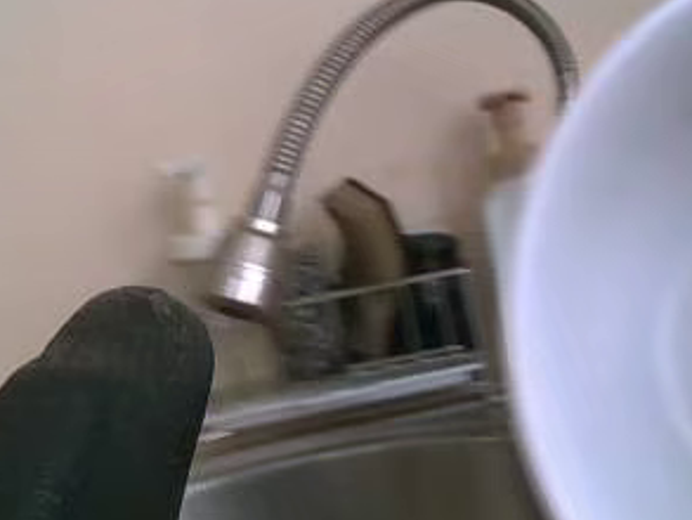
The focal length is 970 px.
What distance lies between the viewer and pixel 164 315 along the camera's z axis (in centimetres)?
9.3

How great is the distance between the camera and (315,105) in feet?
1.47

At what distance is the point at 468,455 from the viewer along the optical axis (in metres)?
0.53

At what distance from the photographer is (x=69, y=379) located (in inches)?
3.08

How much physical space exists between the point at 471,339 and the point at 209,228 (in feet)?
0.57

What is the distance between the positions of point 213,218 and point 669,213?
0.45m

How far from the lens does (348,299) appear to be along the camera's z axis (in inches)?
22.78

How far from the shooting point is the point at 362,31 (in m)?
0.47

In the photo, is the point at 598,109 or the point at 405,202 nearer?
the point at 598,109

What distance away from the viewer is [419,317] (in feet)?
1.92

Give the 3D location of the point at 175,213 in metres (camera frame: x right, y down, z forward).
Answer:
(-0.106, -0.029, 0.611)

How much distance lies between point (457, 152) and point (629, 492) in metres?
0.48

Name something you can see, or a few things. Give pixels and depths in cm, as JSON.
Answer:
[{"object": "bowl", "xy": [643, 301], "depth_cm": 17.9}]

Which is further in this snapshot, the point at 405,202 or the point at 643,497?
the point at 405,202

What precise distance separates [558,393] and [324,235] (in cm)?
46.4

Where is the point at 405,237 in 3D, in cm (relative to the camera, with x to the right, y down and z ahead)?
(3.8, -1.5, 61.4)

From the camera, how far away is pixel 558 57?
1.717ft
